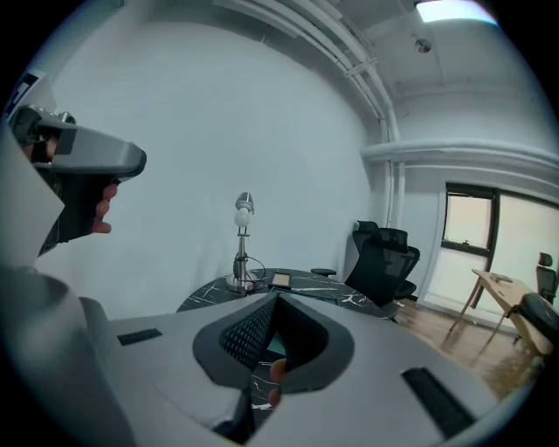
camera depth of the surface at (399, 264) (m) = 0.81
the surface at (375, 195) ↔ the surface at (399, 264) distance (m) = 1.46
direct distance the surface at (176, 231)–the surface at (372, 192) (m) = 2.52
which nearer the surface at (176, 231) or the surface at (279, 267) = surface at (176, 231)
